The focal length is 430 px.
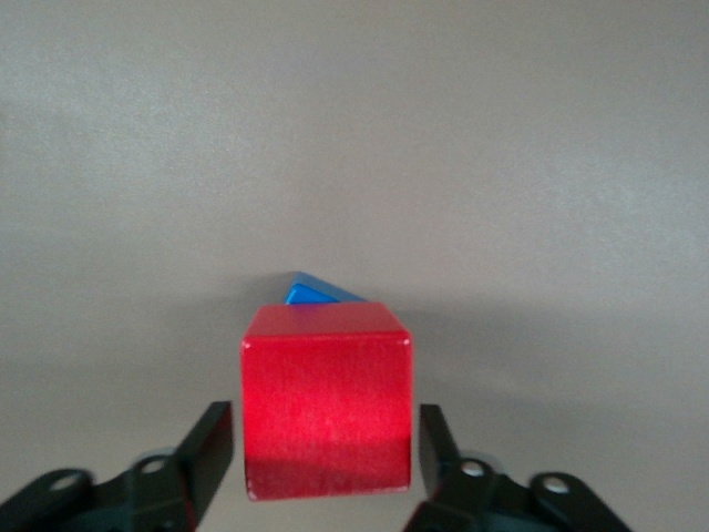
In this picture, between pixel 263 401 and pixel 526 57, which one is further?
pixel 526 57

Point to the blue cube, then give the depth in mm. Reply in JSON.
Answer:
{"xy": [312, 293], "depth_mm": 184}

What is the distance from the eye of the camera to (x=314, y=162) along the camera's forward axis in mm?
213

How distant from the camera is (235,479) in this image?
0.22 meters

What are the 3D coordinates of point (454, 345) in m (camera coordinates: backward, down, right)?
(-0.228, 0.041, 0.052)

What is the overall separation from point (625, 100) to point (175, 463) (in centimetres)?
26.1

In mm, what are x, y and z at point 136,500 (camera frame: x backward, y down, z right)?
(-100, 55, -52)

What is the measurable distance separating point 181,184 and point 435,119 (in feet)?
0.43

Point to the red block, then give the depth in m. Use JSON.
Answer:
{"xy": [327, 400], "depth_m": 0.126}

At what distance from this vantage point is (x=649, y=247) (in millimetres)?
233

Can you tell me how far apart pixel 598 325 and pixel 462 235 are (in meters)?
0.09

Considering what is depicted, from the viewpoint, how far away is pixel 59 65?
19.8cm

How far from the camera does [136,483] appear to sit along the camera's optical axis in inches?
4.16

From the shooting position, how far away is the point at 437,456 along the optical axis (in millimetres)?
120

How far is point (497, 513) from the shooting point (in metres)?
0.10

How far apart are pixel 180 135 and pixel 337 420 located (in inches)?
6.15

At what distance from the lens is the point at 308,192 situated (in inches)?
8.42

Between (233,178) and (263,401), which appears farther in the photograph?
(233,178)
